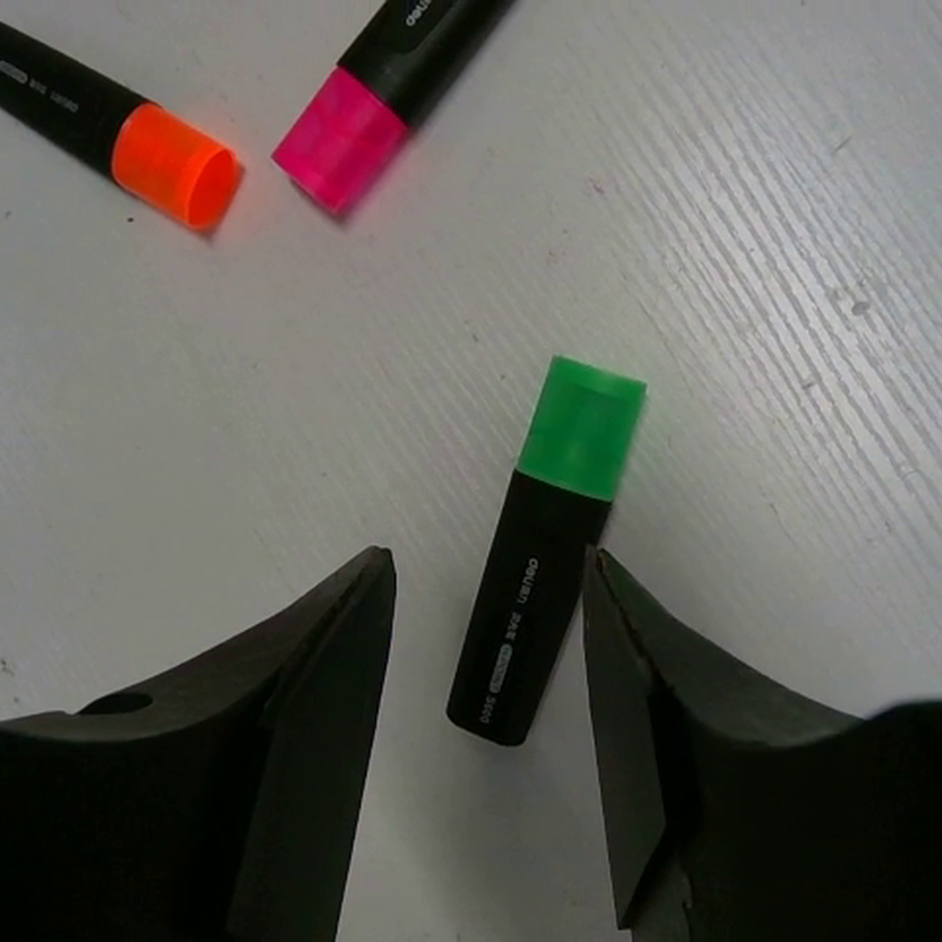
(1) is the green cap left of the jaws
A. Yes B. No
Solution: B
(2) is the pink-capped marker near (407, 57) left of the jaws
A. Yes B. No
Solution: A
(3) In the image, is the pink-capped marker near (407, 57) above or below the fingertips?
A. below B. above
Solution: B
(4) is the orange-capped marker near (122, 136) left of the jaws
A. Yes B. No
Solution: A
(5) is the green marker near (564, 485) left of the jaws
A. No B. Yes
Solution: A
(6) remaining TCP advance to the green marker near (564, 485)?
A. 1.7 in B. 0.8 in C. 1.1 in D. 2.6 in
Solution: A
